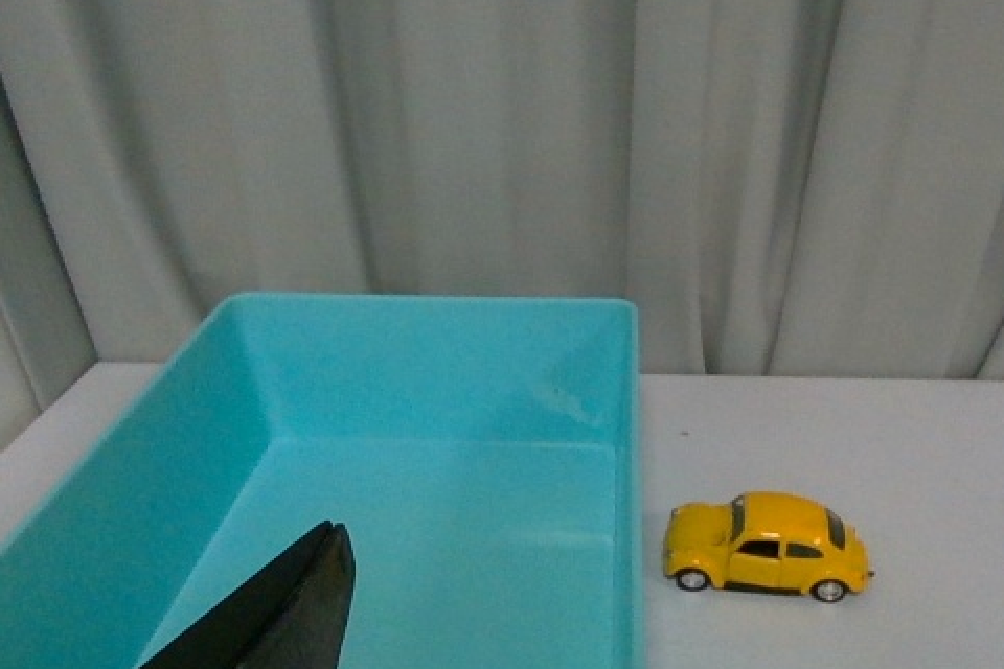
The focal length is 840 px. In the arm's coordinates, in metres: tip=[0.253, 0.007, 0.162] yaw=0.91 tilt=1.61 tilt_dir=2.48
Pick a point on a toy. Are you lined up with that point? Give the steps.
Toy: at (768, 548)
Going straight down, the gripper lands: below the image
Gap right in the image ~ 0.075 m
Gap up in the image ~ 0.226 m
Image right, in the arm's axes = (cos(yaw), sin(yaw)) = (cos(0.91), sin(0.91)) = (0.614, 0.790)
Image up, in the arm's axes = (-sin(yaw), cos(yaw)) = (-0.790, 0.614)
Move = gap right * image right + gap up * image up = 0.075 * (0.614, 0.790) + 0.226 * (-0.790, 0.614) = (-0.132, 0.198) m
New position = tip + move = (0.253, 0.007) + (-0.132, 0.198) = (0.121, 0.205) m
Length of the move = sqrt((-0.132)**2 + 0.198**2) = 0.238 m
Lined up (within 0.02 m)? 0.238 >= 0.02, so no
